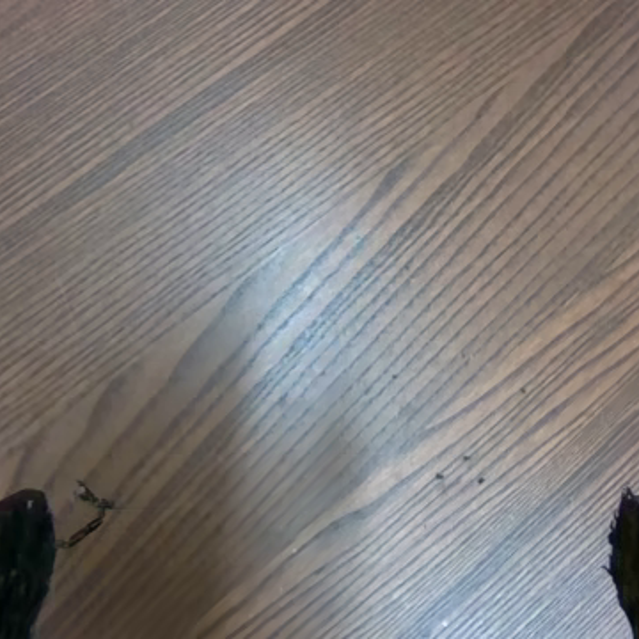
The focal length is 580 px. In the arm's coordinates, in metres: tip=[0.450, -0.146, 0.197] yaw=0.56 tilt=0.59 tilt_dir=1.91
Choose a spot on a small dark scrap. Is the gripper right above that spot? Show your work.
Small dark scrap: at (86, 533)
Spot straight below the gripper: (281, 431)
Offset right in the picture ~ -0.093 m
Offset up in the picture ~ -0.049 m
Picture right, in the arm's axes = (cos(yaw), sin(yaw)) = (cos(0.56), sin(0.56)) = (0.847, 0.531)
Picture up, in the arm's axes = (-sin(yaw), cos(yaw)) = (-0.531, 0.847)
Move = offset right * picture right + offset up * picture up = -0.093 * (0.847, 0.531) + (-0.049) * (-0.531, 0.847) = (-0.053, -0.091) m
New position = tip + move = (0.450, -0.146) + (-0.053, -0.091) = (0.397, -0.237) m
Length of the move = sqrt((-0.053)**2 + (-0.091)**2) = 0.105 m
Lined up (within 0.02 m)? 0.105 >= 0.02, so no
